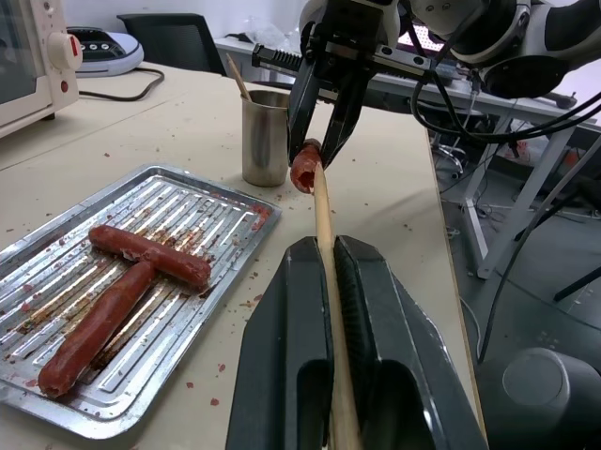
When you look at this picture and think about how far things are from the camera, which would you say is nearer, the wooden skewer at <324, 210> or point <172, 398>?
It's the wooden skewer at <324, 210>.

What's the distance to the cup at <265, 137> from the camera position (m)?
The cup at <265, 137> sits about 0.368 meters away.

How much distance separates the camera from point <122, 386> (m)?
Approximately 0.187 meters.

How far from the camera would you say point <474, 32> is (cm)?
That's 28.6 centimeters.

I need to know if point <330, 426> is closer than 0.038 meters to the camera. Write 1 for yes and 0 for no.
0

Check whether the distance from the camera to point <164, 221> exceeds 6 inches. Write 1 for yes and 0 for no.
1

